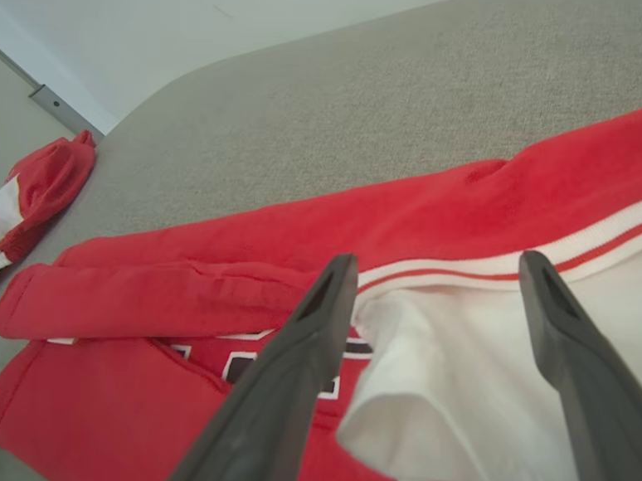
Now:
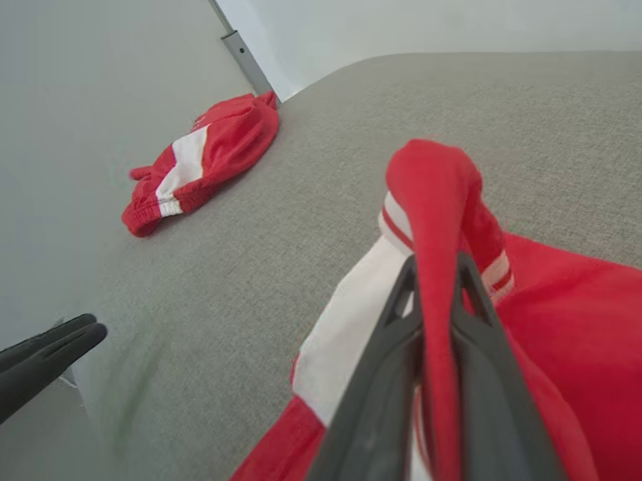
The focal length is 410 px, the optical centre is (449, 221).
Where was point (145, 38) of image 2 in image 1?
out of view
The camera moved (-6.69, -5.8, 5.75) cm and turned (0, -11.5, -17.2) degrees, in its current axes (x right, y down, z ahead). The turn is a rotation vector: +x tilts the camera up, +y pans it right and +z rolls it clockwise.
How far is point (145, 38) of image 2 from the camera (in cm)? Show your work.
Same point in image 1: out of view, so can't triangulate
Depth by eye ≈ 86.4 cm
